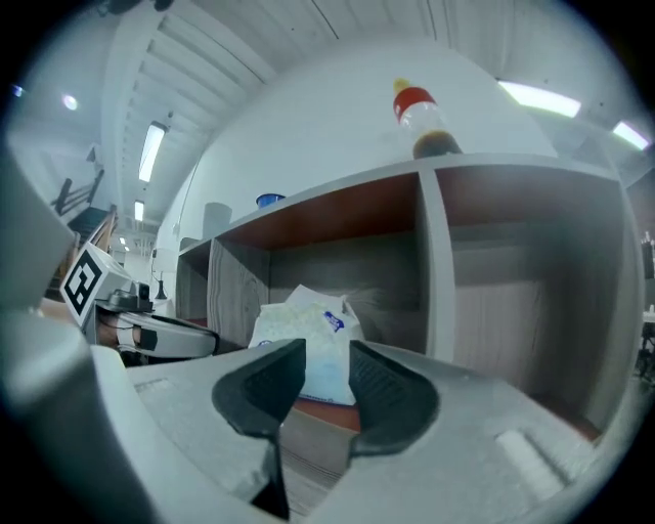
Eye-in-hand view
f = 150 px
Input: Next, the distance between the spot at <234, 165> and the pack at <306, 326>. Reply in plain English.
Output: The segment joining the spot at <234, 165> and the pack at <306, 326> has a length of 770 mm.
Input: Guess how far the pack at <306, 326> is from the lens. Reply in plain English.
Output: The depth at the pack at <306, 326> is 153 mm.
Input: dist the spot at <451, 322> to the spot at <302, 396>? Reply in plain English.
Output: The real-world distance between the spot at <451, 322> and the spot at <302, 396> is approximately 155 mm.
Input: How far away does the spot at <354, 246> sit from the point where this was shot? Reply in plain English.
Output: The camera sees the spot at <354, 246> at a depth of 251 mm.
